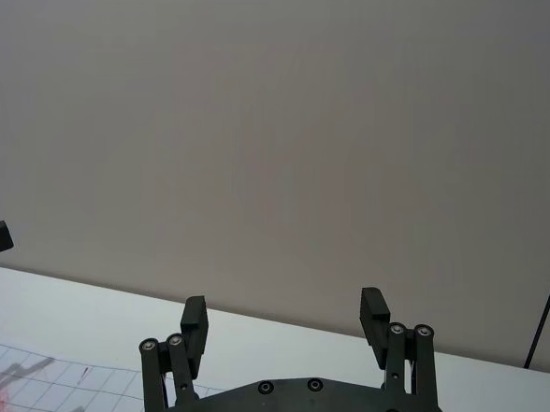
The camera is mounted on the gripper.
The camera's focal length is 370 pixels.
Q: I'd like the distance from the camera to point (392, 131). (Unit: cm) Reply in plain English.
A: Point (392, 131) is at a depth of 33.7 cm.
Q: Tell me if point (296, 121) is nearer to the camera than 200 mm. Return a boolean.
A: False
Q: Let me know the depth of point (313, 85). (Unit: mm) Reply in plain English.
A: Measured from the camera, point (313, 85) is 337 mm away.
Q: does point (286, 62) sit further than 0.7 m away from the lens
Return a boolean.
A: False
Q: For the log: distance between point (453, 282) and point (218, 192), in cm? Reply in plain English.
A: The Euclidean distance from point (453, 282) to point (218, 192) measures 26.9 cm.
